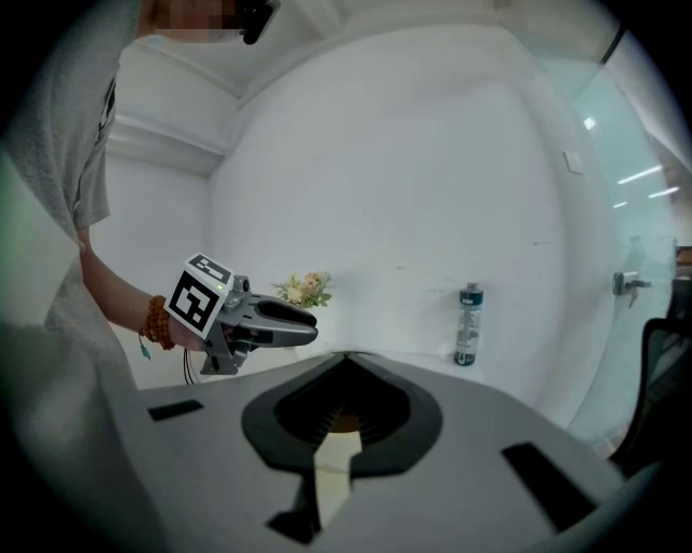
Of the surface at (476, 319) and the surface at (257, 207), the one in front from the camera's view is the surface at (476, 319).
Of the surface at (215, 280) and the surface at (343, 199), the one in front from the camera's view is the surface at (215, 280).
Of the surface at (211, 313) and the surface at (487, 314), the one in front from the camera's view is the surface at (211, 313).
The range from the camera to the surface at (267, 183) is 76.6 centimetres.
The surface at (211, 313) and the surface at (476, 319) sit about 58.1 centimetres from each other.
